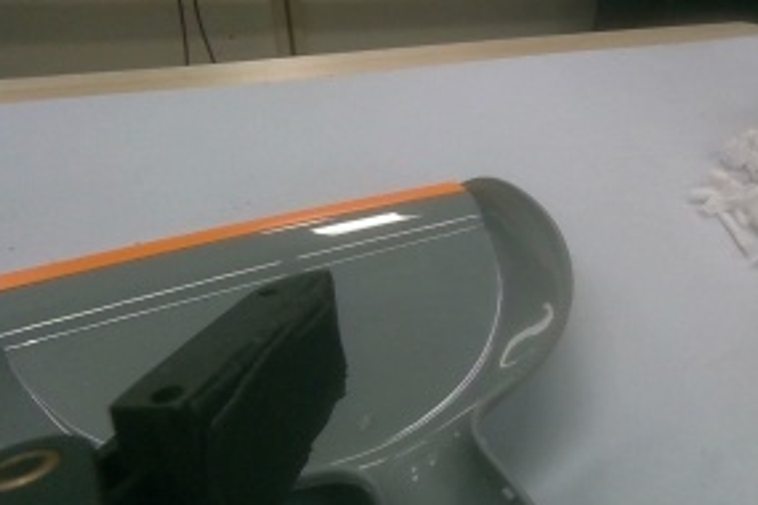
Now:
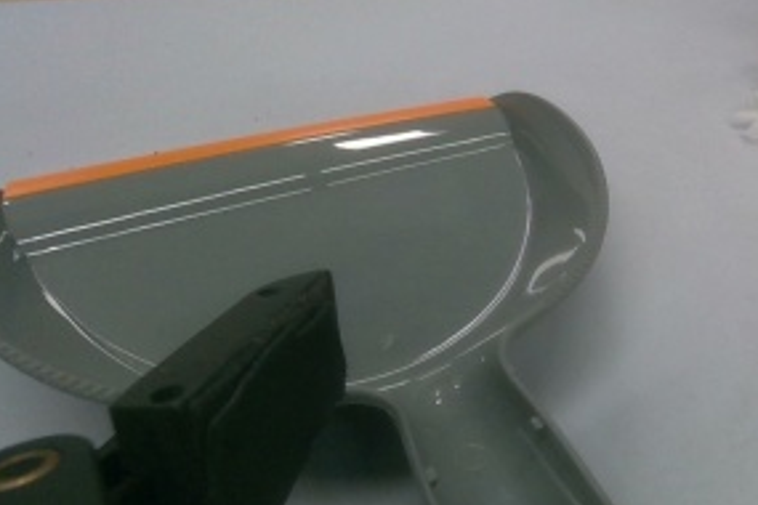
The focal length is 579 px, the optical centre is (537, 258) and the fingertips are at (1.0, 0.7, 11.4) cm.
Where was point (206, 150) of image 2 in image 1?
[186, 240]
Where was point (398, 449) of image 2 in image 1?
out of view
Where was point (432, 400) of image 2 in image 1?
[408, 476]
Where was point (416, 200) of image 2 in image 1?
[391, 282]
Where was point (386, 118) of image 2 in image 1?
[363, 204]
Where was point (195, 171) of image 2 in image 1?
[175, 261]
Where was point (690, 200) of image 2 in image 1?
[651, 273]
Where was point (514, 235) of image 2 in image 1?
[486, 312]
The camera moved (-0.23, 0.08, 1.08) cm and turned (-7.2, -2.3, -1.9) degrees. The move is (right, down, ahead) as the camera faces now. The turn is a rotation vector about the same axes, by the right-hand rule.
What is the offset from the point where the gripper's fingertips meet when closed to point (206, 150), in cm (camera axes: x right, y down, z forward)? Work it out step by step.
In image 1: (186, 240)
Lens distortion: small
Without the rotation = (186, 240) rotated by (7.2, 2.3, 1.9) degrees = (215, 157)
Disparity in x = 215 - 206 = 9 px, too small to triangulate
Estimated depth ~ 21.0 cm
Right of the camera = (x - centre x) * depth / focal length = (206 - 537) * 21.0 / 579 = -12.0 cm
Down from the camera = (y - centre y) * depth / focal length = (150 - 258) * 21.0 / 579 = -3.9 cm
From the fingertips = (right, down, depth) - fingertips = (-12.0, -3.9, 21.0) - (1.0, 0.7, 11.4) = (-13.0, -4.6, 9.6) cm
Between the fingers? no
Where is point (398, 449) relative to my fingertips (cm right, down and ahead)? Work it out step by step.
In image 1: out of view, so can't triangulate
Estimated depth ~ 14.6 cm
Right of the camera = (x - centre x) * depth / focal length = (398 - 537) * 14.6 / 579 = -3.5 cm
Down from the camera = (y - centre y) * depth / focal length = (449 - 258) * 14.6 / 579 = 4.8 cm
From the fingertips = (right, down, depth) - fingertips = (-3.5, 4.8, 14.6) - (1.0, 0.7, 11.4) = (-4.5, 4.1, 3.2) cm
Between the fingers? no
